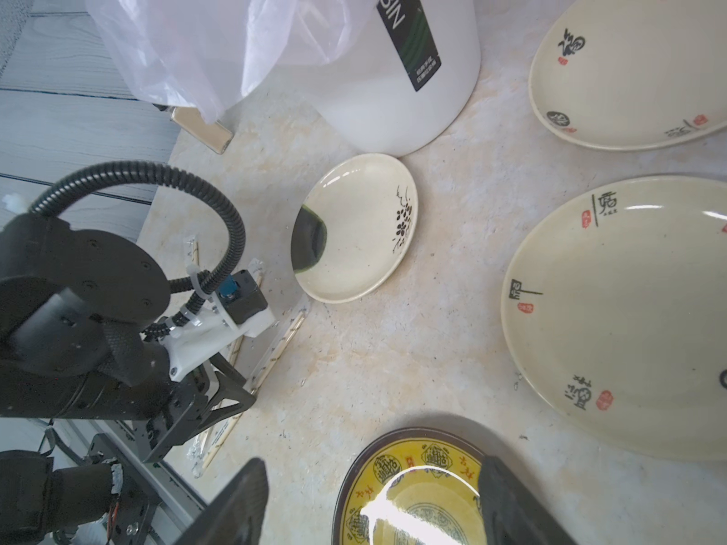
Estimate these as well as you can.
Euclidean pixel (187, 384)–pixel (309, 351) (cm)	10.7
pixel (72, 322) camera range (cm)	15.3
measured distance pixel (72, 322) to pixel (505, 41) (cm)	37.8
